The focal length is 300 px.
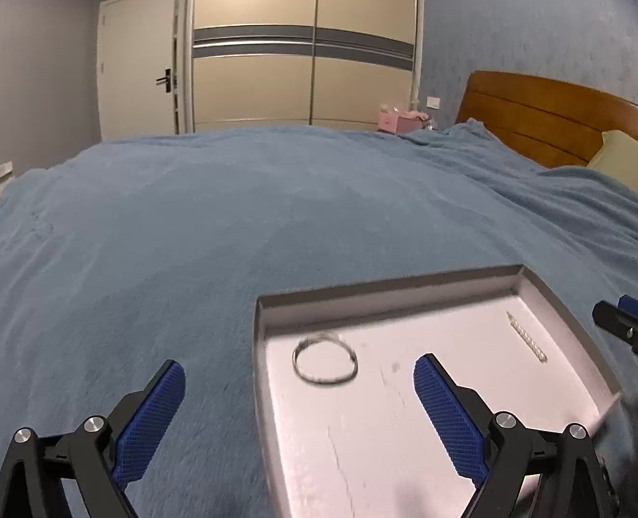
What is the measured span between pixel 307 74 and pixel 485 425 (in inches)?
93.11

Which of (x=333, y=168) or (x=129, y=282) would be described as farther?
(x=333, y=168)

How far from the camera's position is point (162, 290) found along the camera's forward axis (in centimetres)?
25.3

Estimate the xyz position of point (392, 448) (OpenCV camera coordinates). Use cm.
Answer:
(4.8, 11.7, 15.2)

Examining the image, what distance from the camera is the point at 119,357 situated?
0.183 meters

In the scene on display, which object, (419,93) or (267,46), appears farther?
(419,93)

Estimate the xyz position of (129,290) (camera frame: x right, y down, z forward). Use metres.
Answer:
(-0.186, 0.028, 0.246)

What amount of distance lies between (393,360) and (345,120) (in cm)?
230.9

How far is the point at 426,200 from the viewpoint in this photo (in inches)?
20.84

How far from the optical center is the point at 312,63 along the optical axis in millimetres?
1883

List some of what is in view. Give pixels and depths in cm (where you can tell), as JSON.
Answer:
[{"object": "pale pillow", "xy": [636, 174]}, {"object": "wooden headboard", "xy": [554, 117]}, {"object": "thin silver bangle", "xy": [325, 359]}, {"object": "wardrobe", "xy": [301, 45], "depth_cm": 178.5}, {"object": "blue bedspread", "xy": [205, 232], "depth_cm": 35.7}, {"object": "pearl hair clip", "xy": [527, 337], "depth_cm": 23.4}]

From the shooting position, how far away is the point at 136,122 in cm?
225.1

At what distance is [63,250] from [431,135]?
4.573 ft

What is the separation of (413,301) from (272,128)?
1174mm

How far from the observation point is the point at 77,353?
0.563 ft

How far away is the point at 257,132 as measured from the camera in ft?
3.685

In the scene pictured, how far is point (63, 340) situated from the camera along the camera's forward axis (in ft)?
0.584

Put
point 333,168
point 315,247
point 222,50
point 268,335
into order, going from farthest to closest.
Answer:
point 222,50 > point 333,168 > point 315,247 > point 268,335
